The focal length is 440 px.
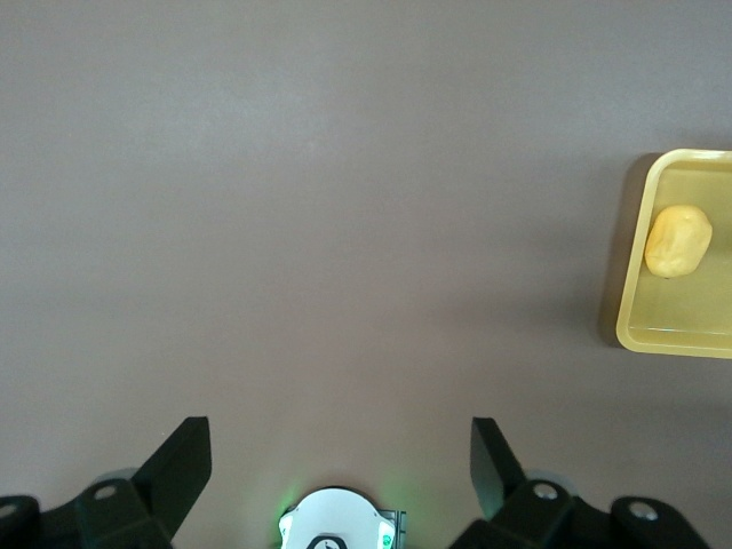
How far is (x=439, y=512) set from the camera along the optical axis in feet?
2.293

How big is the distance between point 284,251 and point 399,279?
166mm

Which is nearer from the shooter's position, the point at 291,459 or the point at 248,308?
the point at 248,308

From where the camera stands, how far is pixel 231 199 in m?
0.608

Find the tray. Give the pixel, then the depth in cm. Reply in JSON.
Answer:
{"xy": [642, 333], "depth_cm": 59.8}

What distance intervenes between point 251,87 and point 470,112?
0.931 ft

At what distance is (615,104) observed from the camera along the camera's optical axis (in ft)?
1.770

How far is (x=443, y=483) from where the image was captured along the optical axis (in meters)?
0.686

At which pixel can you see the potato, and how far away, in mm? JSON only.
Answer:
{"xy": [676, 241], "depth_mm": 532}

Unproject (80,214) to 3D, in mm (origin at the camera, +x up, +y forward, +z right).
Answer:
(94, 633, -416)

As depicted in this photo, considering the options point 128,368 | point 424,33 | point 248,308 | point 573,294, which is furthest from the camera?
point 128,368

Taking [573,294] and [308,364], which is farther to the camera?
[308,364]

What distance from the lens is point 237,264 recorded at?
2.068 ft

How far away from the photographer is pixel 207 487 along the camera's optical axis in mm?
727

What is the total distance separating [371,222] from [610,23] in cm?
37.0

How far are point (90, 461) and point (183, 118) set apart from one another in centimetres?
58.3

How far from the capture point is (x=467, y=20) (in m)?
0.531

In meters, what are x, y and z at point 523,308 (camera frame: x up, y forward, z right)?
(-0.040, 0.610, 0.212)

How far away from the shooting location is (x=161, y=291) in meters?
0.650
